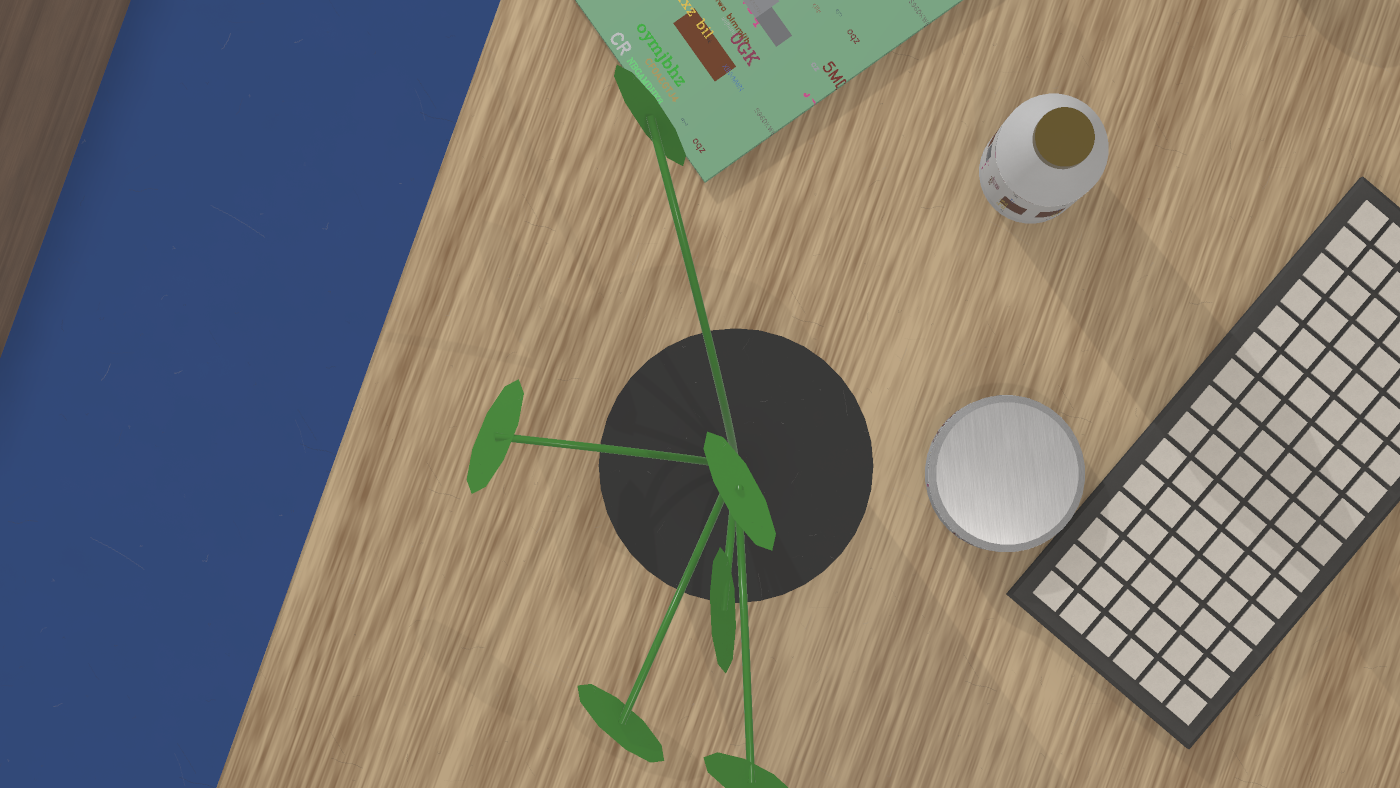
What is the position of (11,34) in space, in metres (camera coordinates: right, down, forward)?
(-0.452, -0.236, 2.295)

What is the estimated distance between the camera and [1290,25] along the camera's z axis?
6.330 ft

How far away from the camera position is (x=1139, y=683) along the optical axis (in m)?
1.900

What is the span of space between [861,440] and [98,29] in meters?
0.962

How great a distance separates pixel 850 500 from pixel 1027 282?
0.203 metres

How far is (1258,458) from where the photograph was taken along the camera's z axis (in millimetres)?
1904

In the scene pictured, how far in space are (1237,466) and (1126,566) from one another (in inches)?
3.21

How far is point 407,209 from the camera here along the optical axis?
261.7cm

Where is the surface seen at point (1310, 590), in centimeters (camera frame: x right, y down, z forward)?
(33.3, 10.7, 190.5)

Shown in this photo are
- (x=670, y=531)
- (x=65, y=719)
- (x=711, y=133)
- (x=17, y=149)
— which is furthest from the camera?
(x=65, y=719)

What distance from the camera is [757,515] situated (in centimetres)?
157.1

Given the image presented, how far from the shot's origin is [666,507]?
1793 millimetres

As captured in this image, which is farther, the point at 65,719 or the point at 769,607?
the point at 65,719

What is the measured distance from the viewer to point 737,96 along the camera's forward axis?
1918 mm

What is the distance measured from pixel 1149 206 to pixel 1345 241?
0.108m

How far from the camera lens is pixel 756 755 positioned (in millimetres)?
1916

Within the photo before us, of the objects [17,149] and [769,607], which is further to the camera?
[17,149]
